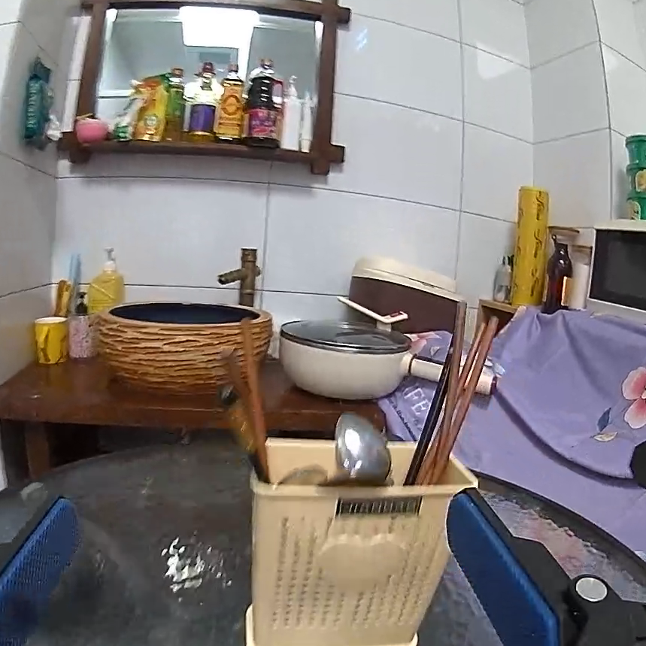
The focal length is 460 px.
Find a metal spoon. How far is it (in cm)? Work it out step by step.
Position in the image: (359, 447)
Opposite edges: (334, 447), (389, 455)
Apparent span = sqrt((389 - 334)**2 + (455 - 447)**2) = 56 px
Physical span ~ 3.9 cm
Distance from the camera = focal length * physical span / apparent span = 460 * 3.9 / 56 = 32.0 cm
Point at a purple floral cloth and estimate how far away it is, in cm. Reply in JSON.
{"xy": [641, 398], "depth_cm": 67.0}
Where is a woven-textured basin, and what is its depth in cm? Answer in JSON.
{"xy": [186, 342], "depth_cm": 82.5}
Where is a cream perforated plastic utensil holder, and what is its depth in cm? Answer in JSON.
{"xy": [337, 549], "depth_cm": 26.2}
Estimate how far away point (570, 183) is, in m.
1.092
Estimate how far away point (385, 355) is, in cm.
85.7
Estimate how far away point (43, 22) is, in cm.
76.7
